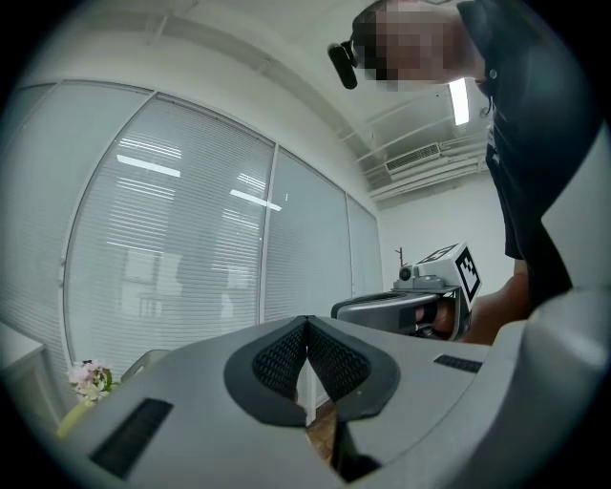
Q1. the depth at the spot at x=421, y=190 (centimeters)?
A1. about 216.7 centimeters

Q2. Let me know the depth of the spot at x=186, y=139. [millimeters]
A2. about 627 millimeters

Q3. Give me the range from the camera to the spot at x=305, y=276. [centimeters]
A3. about 111.8 centimeters

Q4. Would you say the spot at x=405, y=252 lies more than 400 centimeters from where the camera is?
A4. no

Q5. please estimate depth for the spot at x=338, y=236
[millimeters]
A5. about 1521 millimeters

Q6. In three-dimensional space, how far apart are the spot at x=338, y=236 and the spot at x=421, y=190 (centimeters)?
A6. about 213.2 centimeters

